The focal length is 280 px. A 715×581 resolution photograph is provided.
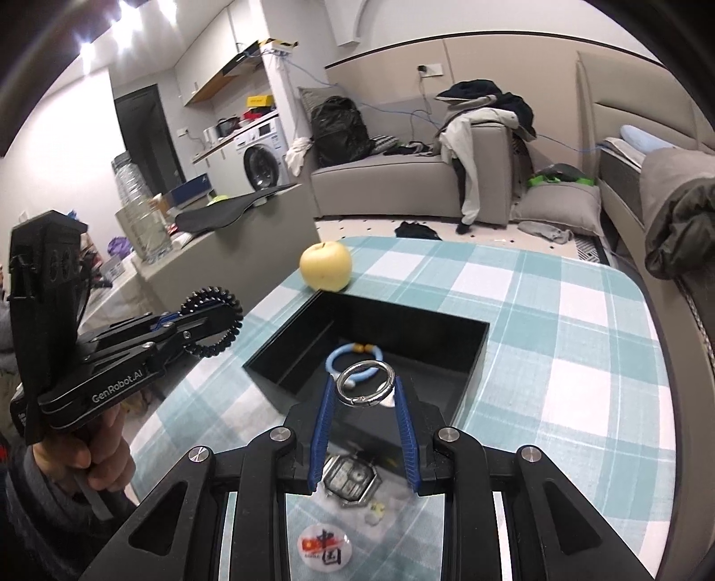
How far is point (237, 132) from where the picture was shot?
1.84m

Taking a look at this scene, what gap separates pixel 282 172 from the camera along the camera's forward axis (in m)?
1.85

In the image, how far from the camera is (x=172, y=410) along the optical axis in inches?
10.94

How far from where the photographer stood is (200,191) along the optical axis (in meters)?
1.25

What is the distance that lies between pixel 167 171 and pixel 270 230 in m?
3.39

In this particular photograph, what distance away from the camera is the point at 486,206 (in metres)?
1.12

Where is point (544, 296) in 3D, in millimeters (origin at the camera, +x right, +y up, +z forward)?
(231, 18, 301)

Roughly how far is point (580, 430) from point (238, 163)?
2705mm

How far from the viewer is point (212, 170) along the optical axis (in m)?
2.33

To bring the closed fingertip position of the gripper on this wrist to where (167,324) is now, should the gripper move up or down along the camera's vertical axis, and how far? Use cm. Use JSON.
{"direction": "up", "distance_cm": 2.8}

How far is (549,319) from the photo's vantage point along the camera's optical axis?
0.886 feet

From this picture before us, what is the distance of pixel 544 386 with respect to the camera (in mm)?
212

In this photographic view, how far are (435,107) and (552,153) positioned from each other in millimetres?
784

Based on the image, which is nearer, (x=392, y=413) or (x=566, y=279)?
(x=392, y=413)

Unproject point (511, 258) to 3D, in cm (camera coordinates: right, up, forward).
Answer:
(22.6, 8.0, 38.1)

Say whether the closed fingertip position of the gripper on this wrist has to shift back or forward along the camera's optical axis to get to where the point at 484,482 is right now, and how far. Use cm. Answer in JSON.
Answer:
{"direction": "back", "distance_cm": 7.3}

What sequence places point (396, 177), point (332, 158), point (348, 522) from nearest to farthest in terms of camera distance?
point (348, 522) → point (396, 177) → point (332, 158)

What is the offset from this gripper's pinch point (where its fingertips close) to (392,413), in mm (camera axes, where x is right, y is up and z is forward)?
(22, -56, 102)

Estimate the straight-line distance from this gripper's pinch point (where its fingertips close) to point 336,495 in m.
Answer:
0.11

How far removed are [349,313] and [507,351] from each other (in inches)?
6.64

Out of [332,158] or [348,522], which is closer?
[348,522]

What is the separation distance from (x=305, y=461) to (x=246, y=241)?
448mm

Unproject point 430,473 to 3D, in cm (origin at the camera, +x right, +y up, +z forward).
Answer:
(1.8, -4.6, 6.7)

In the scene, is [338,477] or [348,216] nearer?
[338,477]

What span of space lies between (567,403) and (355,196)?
1501 mm

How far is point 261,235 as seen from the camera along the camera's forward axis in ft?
1.51

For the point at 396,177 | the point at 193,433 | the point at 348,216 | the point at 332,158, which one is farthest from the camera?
the point at 348,216
